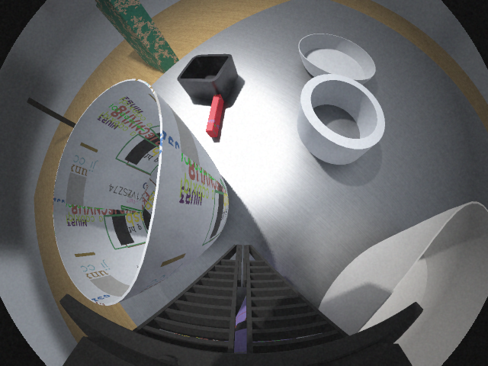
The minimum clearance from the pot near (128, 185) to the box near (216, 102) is 27 millimetres.
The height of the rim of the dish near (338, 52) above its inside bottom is 28 millimetres.
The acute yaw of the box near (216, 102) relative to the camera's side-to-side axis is 84 degrees.
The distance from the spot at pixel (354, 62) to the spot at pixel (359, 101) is 135 millimetres.
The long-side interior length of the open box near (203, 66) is 61 millimetres.
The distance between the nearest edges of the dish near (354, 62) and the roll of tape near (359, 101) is 19 millimetres.
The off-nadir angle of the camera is 16 degrees.
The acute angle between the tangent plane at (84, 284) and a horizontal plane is 90 degrees.
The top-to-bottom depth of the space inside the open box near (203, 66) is 35 millimetres.
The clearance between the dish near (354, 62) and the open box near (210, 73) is 99 millimetres.
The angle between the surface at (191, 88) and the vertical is 0 degrees.
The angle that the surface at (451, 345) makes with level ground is 78 degrees.
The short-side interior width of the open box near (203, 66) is 51 millimetres.
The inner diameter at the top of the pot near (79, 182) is 148 millimetres.
